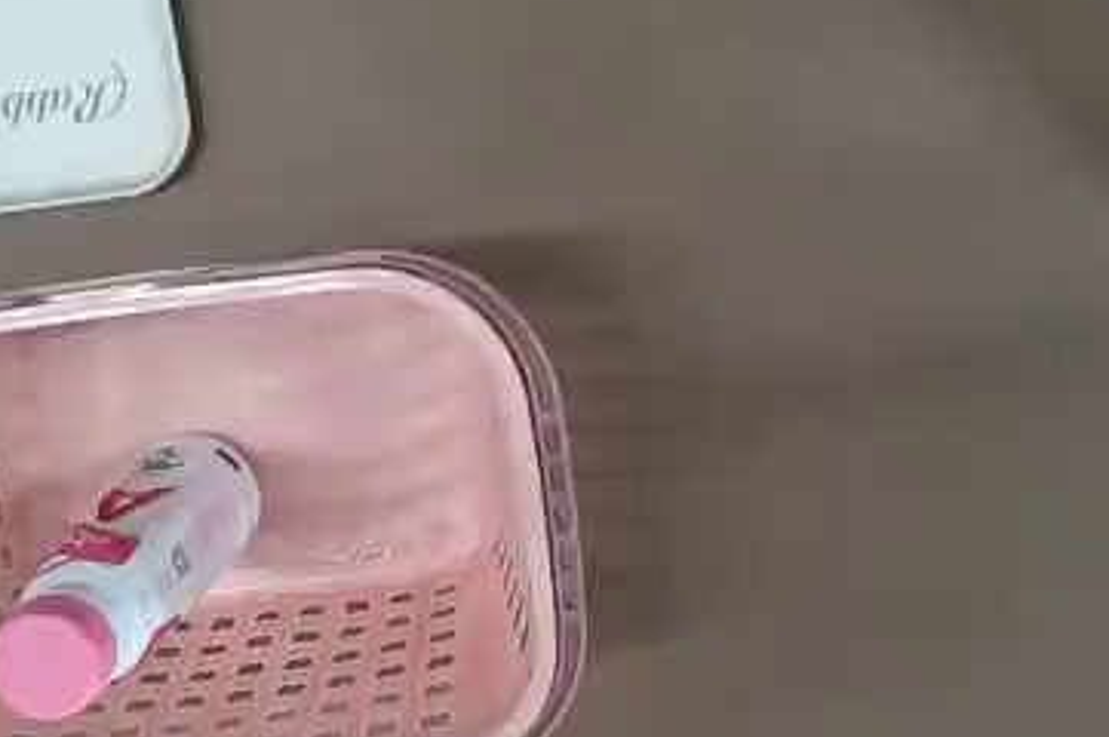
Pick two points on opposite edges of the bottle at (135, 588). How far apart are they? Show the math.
True size ≈ 4.9 cm
Edge pixels: (75, 533), (172, 622)
Size in the image = √((172 − 75)² + (622 − 533)²) = 132 px
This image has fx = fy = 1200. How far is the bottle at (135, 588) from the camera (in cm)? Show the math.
Depth = focal length × true size ÷ size in the image = 1200 × 4.9 ÷ 132 = 44.5 cm
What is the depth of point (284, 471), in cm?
58.8
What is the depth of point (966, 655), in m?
0.622
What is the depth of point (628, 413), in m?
0.588
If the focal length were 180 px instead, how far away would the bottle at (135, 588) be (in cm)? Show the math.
Depth = focal length × true size ÷ size in the image = 180 × 4.9 ÷ 132 = 6.7 cm
